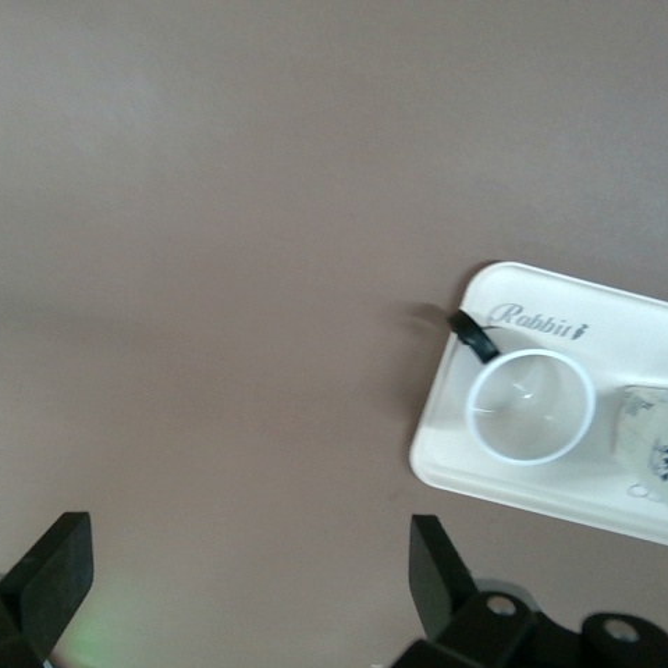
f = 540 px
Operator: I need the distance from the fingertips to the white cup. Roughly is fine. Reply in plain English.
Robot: Straight-line range from the fingertips to the white cup: 403 mm.
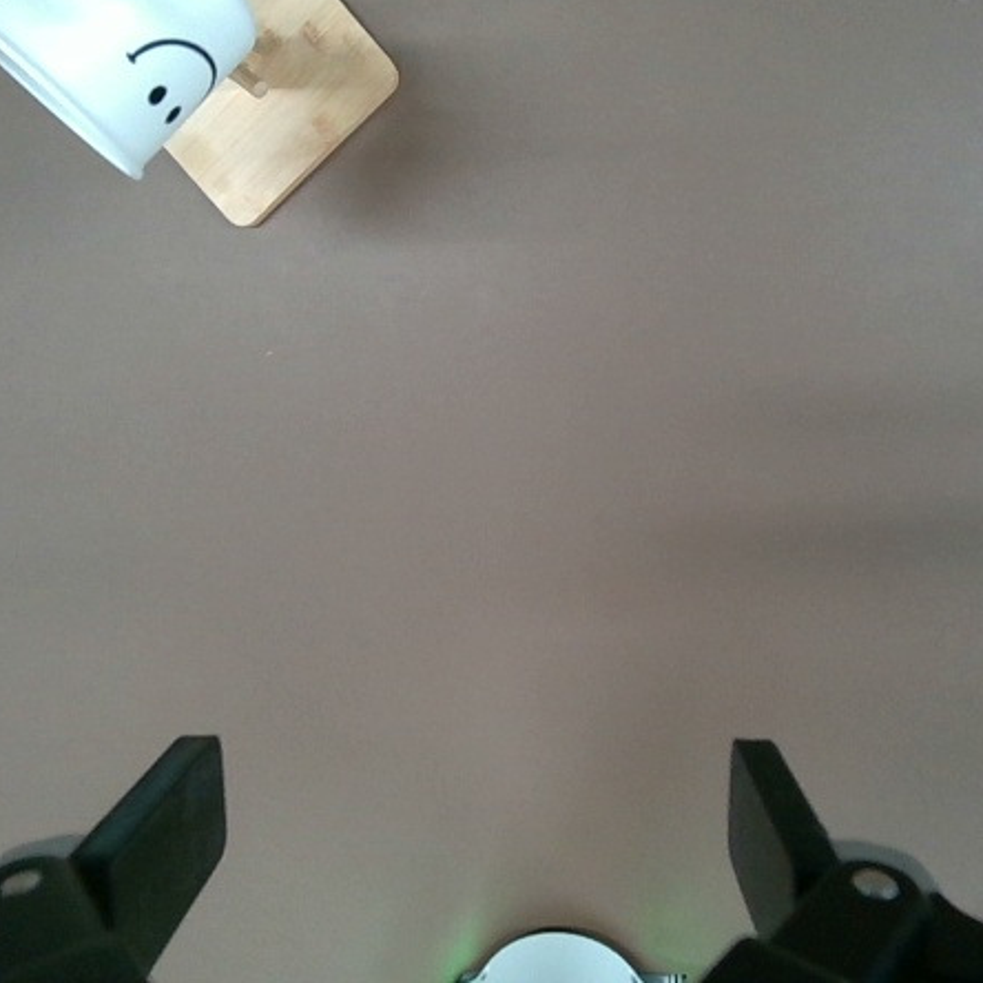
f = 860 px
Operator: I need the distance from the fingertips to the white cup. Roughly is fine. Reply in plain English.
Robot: Straight-line range from the fingertips to the white cup: 314 mm.
